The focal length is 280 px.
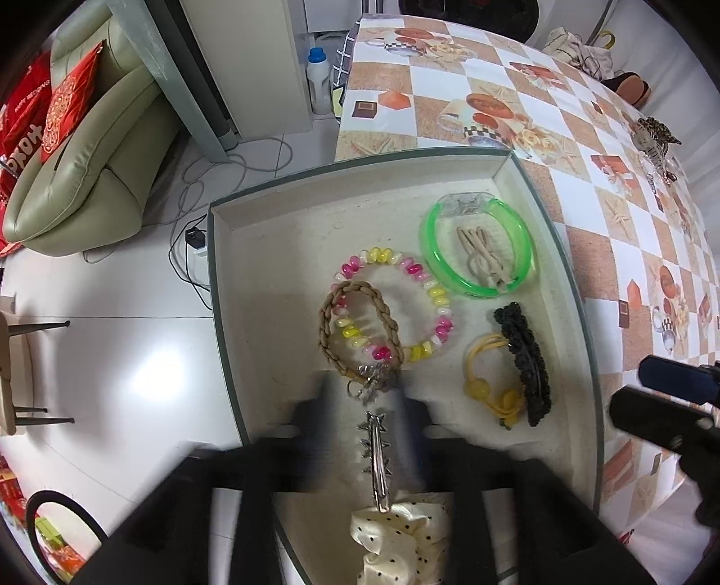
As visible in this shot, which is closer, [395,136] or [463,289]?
[463,289]

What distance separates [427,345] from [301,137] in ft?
3.281

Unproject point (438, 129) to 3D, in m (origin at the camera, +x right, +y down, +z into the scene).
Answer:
(0.067, -0.158, 0.203)

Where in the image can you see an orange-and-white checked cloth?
(518, 90)

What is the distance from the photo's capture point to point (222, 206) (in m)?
0.148

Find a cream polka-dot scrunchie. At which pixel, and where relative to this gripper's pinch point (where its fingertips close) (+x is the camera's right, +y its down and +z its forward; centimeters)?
(401, 545), offset (2.0, 8.6, -2.9)

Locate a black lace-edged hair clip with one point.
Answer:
[524, 360]

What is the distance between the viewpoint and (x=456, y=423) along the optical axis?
15.4cm

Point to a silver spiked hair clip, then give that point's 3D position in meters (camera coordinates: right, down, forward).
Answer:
(376, 455), at (0.008, 0.085, 0.144)

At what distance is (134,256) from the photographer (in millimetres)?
776

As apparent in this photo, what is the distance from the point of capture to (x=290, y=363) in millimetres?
161

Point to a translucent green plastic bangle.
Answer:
[425,234]

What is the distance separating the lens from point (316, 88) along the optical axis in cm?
76.4

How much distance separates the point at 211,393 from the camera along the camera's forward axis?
706mm

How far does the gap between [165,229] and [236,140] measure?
0.422m

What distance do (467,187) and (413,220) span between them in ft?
0.180

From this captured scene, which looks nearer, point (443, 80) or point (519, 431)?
point (519, 431)

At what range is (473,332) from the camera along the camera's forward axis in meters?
0.165

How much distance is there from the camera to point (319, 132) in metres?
0.877

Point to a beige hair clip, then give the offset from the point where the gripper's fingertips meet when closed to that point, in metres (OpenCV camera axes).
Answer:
(482,261), offset (0.081, -0.066, 0.045)

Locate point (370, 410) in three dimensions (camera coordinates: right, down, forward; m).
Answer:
(0.004, 0.060, 0.155)

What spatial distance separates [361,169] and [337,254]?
5.7 centimetres

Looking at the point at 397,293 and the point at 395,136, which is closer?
the point at 397,293
